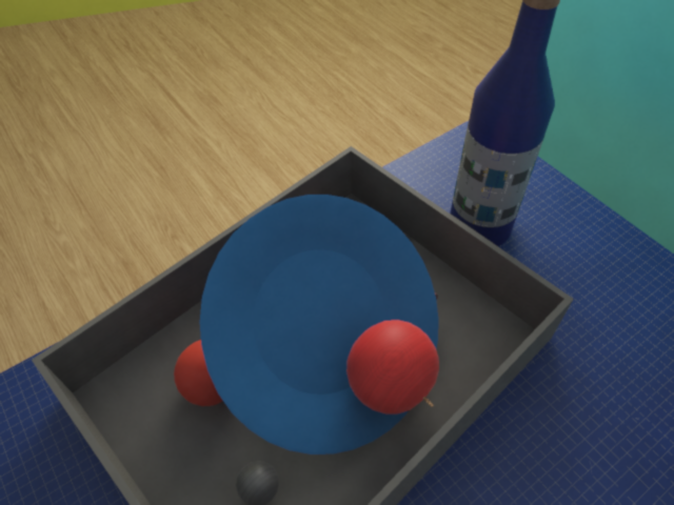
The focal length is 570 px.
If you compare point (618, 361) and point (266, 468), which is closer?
point (266, 468)

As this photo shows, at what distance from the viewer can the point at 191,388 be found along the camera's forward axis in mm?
512

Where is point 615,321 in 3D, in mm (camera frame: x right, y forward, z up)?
(296, 604, -73)

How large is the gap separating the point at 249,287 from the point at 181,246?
122.6 centimetres

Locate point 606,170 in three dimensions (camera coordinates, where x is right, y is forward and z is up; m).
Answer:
(0.398, 0.839, 0.121)

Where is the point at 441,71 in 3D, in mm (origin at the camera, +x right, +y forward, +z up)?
(399, 2164, 692)

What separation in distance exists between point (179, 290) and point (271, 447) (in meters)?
0.186

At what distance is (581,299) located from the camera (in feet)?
2.039

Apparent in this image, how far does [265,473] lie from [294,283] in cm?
16.7

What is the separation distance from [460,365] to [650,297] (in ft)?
0.762

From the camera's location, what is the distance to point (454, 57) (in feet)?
7.269

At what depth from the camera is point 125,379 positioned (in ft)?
1.881

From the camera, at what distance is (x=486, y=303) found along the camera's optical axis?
2.027ft

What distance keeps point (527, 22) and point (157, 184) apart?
1548 millimetres

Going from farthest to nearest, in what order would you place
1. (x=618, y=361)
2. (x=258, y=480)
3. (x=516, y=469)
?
(x=618, y=361), (x=516, y=469), (x=258, y=480)

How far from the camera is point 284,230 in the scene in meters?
0.523

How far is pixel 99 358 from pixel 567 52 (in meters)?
0.717

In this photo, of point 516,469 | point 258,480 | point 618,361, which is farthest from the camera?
point 618,361

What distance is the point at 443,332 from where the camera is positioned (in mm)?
597

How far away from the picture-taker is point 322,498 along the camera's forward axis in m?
0.500

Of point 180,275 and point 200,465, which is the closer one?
point 200,465

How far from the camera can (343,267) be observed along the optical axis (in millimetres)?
551
